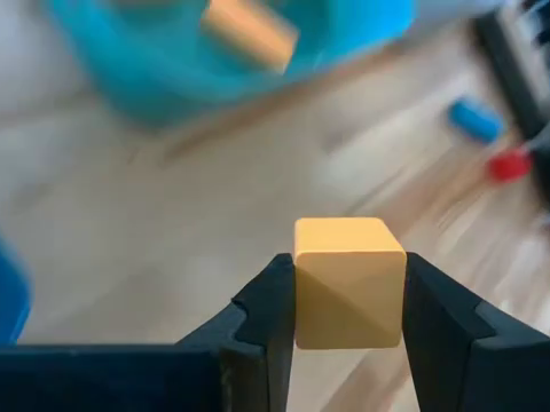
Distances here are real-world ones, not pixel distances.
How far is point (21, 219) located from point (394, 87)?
0.993ft

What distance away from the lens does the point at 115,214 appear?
19.6cm

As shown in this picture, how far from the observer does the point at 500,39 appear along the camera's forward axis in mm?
461

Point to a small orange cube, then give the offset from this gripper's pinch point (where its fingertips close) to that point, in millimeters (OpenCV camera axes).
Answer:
(347, 280), offset (-3, -1, -16)

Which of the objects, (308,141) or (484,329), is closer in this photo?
(484,329)

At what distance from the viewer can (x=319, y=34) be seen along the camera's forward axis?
290 mm

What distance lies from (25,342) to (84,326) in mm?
22

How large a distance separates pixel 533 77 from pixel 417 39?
270 mm

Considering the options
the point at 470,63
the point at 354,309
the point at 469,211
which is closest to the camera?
the point at 354,309

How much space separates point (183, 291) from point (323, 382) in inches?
4.27

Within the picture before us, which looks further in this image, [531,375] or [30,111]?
[30,111]

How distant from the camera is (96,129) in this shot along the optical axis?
0.201m

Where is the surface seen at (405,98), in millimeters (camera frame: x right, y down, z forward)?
(125, -103, 345)

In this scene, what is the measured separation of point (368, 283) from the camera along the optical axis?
0.092m

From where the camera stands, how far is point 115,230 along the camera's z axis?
194 mm

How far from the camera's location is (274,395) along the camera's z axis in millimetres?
73

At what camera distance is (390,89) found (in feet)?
1.101

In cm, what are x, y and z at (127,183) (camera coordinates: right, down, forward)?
(-7.6, -1.2, 20.2)
